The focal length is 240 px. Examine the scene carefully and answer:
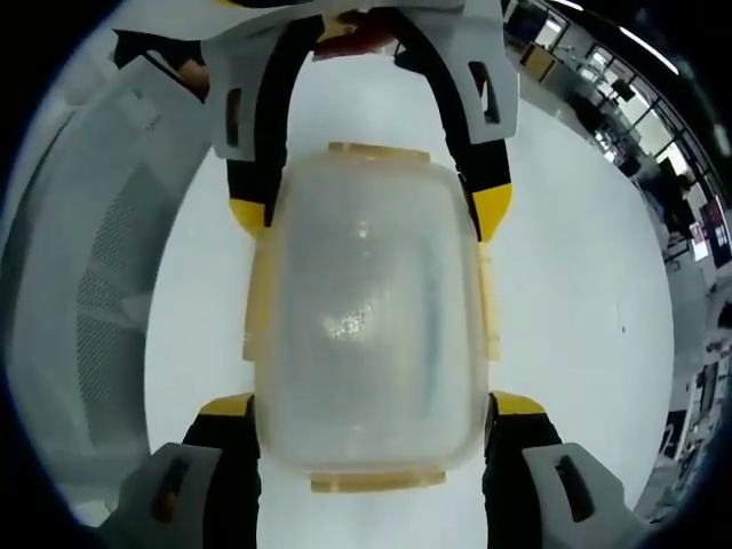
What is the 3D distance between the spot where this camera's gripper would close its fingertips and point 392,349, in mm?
18

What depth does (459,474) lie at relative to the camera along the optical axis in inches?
5.60

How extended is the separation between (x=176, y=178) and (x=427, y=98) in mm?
342

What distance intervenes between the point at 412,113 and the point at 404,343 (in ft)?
0.908

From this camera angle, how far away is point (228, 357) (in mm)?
151

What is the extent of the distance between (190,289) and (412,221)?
0.595ft

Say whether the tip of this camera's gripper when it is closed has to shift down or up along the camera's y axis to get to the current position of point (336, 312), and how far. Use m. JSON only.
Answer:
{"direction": "up", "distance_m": 0.038}

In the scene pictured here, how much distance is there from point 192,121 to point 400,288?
0.989 feet

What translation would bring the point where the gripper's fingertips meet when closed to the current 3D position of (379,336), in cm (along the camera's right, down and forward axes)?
(-0.6, -2.5, 0.4)

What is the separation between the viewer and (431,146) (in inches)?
9.19

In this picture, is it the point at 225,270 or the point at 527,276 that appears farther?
the point at 527,276

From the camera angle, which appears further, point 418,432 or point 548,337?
point 548,337

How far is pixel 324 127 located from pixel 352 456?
11.53 inches

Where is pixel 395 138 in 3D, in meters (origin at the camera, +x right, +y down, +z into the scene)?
(0.028, -0.154, 0.230)

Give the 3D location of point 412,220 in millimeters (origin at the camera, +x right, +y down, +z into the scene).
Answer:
(28, -40, 153)

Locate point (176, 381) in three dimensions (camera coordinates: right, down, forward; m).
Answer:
(-0.156, 0.081, 0.138)

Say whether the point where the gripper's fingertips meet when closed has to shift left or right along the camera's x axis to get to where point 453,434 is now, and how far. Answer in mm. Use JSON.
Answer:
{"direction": "right", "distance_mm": 37}

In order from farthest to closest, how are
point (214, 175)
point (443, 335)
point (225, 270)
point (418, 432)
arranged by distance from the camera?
point (214, 175), point (225, 270), point (443, 335), point (418, 432)

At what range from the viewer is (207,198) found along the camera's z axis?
18.5 cm

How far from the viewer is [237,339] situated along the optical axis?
0.511 feet

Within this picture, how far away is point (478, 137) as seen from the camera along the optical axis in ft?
0.245

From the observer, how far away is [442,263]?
0.148 meters

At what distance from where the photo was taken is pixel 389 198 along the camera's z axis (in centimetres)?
15.4

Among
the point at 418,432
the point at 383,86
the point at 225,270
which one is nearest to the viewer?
the point at 418,432

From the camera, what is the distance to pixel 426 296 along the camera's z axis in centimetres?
14.1

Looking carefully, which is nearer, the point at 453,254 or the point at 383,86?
the point at 453,254

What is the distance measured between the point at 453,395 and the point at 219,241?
20.8 centimetres
